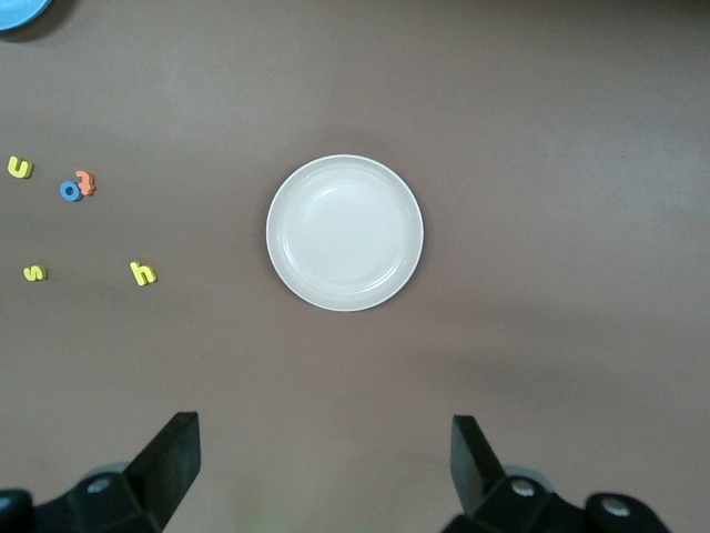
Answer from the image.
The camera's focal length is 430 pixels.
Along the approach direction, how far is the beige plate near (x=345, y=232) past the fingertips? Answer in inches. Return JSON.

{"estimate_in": 16.0}

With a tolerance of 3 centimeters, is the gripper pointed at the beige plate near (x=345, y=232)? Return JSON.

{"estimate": false}

